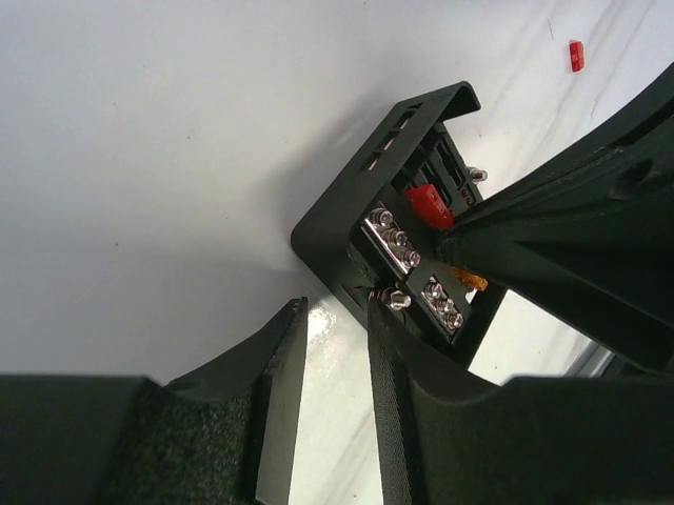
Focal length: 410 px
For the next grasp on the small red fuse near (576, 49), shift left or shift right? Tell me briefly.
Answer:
Should be right.
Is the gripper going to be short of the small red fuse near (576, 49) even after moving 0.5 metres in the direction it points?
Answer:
no
